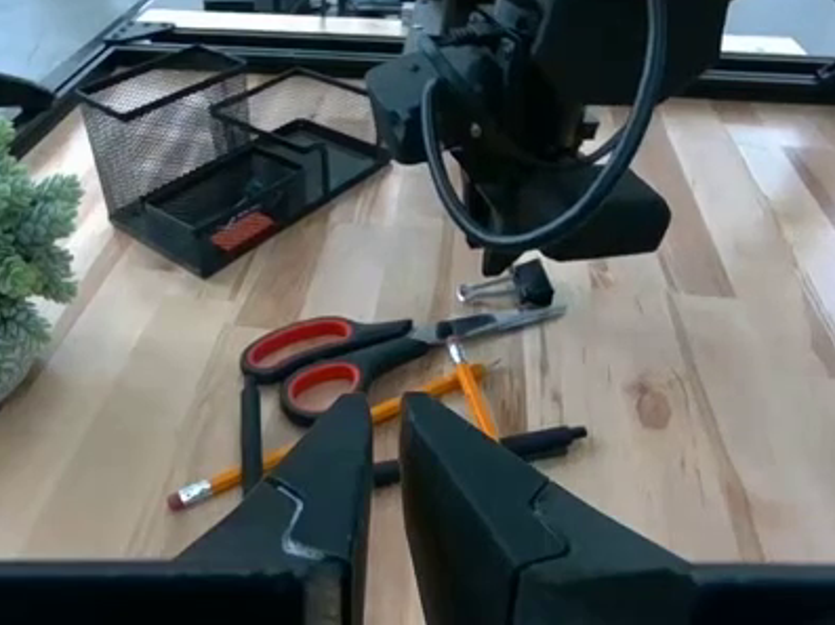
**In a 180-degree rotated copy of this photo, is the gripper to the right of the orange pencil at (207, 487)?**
no

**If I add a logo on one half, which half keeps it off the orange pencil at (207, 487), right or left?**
right

